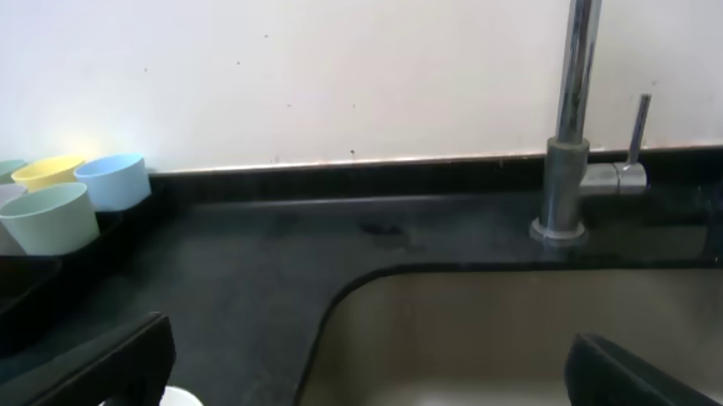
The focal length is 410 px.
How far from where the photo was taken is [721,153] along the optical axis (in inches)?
18.47

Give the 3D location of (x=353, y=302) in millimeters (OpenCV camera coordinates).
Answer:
(-7, 91, 372)

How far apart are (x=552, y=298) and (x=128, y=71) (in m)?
0.56

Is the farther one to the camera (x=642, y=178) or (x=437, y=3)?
(x=437, y=3)

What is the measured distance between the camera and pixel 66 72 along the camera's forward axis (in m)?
0.53

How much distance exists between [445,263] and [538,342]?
111mm

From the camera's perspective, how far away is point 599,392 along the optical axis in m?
0.08

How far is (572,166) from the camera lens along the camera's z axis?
389mm

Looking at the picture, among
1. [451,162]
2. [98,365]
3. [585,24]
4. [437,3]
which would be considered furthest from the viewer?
[451,162]

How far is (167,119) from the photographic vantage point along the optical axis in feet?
1.79

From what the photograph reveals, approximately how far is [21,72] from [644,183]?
2.472 feet

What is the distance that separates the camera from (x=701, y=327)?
352 millimetres

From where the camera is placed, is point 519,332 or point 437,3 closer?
point 519,332

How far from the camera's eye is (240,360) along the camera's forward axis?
12.02 inches

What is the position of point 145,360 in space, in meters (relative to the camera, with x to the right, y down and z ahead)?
(-0.044, 0.033, 0.084)

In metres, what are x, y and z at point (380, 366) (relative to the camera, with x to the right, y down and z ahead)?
(0.018, 0.151, 0.372)

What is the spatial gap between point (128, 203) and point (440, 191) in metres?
0.39

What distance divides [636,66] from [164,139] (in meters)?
0.60

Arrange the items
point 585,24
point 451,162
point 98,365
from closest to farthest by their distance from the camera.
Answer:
1. point 98,365
2. point 585,24
3. point 451,162

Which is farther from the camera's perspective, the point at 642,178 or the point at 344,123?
the point at 344,123

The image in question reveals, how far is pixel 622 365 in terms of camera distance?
7.5 centimetres

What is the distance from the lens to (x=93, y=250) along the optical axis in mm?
430

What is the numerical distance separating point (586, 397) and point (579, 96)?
0.36 m
